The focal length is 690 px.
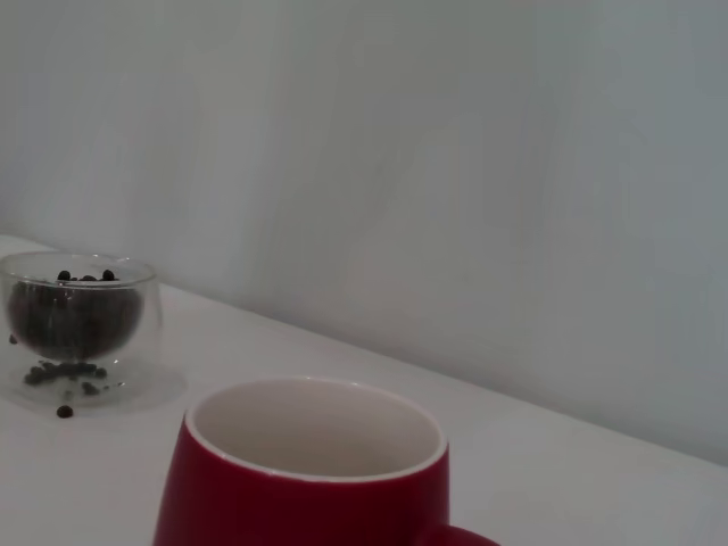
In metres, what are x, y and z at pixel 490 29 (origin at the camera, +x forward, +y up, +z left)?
(0.497, 0.176, -0.085)

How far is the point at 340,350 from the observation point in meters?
0.561

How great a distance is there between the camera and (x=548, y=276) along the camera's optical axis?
499mm

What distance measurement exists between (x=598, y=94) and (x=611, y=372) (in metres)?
0.191

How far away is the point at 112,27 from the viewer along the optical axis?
2.309 feet

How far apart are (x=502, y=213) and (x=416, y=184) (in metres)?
0.074

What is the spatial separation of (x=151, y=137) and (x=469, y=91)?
1.137ft

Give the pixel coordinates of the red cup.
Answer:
(298, 489)

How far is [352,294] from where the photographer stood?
592 mm

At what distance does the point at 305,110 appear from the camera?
0.592m

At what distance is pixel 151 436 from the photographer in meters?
0.368

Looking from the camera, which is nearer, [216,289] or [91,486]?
[91,486]

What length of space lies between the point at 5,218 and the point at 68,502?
662mm

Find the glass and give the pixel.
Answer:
(76, 323)

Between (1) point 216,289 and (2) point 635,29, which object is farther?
(1) point 216,289

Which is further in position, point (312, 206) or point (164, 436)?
point (312, 206)

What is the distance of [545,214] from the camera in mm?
494

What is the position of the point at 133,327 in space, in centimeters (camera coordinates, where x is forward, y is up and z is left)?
(41.6, -3.2, 14.3)

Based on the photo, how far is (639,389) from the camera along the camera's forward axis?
47.6 centimetres
